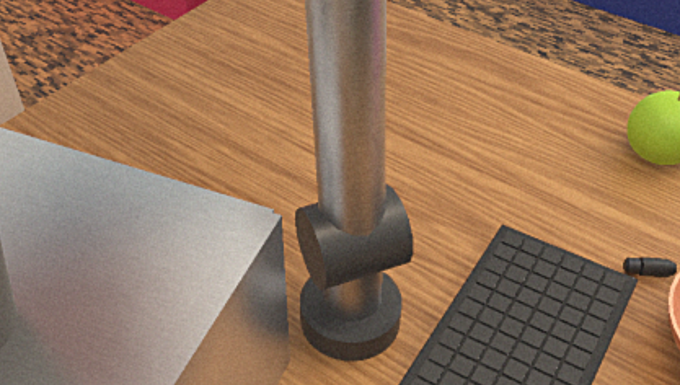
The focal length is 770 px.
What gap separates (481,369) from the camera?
626 millimetres

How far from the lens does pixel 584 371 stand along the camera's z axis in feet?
2.07

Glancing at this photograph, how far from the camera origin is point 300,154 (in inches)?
33.05

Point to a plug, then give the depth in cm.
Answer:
(649, 266), 70.9 cm

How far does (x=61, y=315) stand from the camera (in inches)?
18.28

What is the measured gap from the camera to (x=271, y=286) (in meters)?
0.55

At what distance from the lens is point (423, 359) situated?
63.5cm

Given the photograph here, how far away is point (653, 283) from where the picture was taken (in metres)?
0.72

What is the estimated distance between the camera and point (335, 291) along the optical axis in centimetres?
61.5
